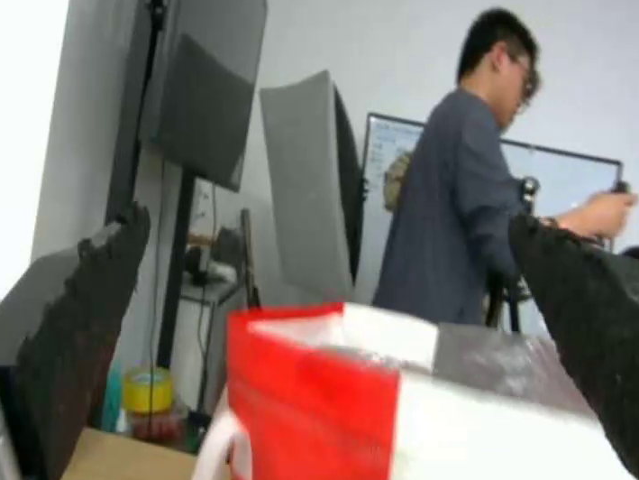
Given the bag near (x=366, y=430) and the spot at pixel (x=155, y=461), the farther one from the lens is the spot at pixel (x=155, y=461).
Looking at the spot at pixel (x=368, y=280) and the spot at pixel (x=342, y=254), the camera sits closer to the spot at pixel (x=342, y=254).
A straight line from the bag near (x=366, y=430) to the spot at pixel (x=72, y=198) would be 885 millimeters long.
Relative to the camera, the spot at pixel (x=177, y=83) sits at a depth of 763 millimeters.
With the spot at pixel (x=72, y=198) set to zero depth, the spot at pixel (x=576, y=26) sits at 1958 millimeters.
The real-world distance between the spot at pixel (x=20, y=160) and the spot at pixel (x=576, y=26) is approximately 3147 millimeters.
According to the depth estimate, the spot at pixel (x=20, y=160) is 759 millimeters from the camera.
